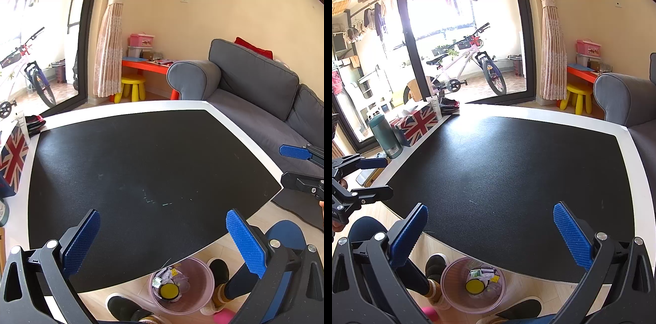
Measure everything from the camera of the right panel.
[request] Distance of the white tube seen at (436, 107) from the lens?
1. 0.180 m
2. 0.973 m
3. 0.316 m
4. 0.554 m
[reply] 4
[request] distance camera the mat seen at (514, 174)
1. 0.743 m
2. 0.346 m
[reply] 2
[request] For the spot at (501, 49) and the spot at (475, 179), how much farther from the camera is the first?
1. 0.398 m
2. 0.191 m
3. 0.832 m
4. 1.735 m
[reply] 4
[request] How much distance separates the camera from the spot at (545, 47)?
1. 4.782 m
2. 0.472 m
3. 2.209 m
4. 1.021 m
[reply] 4
